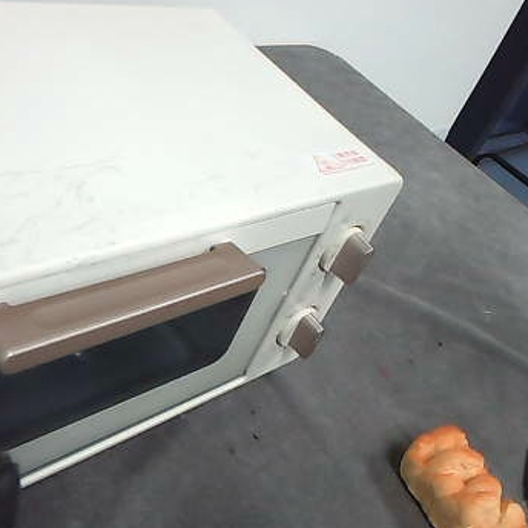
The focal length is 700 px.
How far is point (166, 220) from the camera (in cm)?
31.8
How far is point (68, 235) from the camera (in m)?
0.286
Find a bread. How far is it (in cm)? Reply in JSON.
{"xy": [465, 496], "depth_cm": 48.8}
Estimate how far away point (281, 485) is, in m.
0.494
